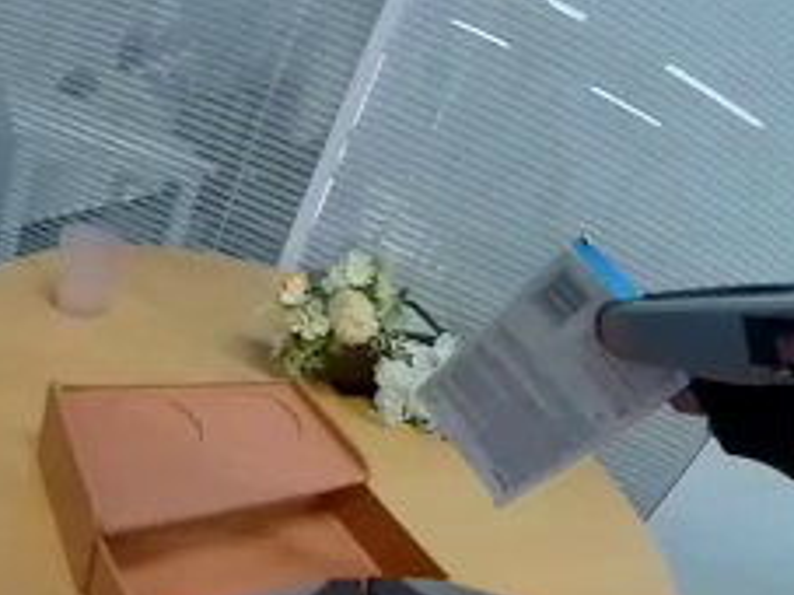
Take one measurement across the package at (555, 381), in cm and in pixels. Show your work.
Physical size ≈ 8.2 cm
Edges: (501, 313), (601, 438)
Apparent size = √((601 − 501)² + (438 − 313)²) = 160 px
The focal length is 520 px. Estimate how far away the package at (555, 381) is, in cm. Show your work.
Distance from the camera = focal length × physical size ÷ apparent size = 520 × 8.2 ÷ 160 = 26.6 cm
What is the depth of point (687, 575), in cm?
133.5
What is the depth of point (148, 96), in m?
1.10
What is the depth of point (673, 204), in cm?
105.6
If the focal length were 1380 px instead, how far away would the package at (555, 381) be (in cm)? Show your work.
Distance from the camera = focal length × physical size ÷ apparent size = 1380 × 8.2 ÷ 160 = 70.7 cm
